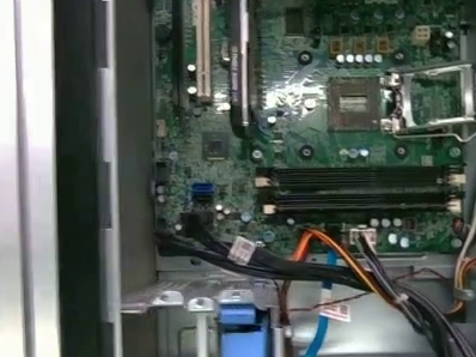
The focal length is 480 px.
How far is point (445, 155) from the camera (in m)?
0.38
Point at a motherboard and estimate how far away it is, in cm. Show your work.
Pixel: (311, 109)
Opposite edges: (157, 99), (465, 99)
Apparent size = 465 − 157 = 308 px
Actual size ≈ 24.3 cm
Depth = focal length × actual size / apparent size = 480 × 24.3 / 308 = 37.9 cm
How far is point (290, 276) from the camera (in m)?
0.32
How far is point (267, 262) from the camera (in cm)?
31.1
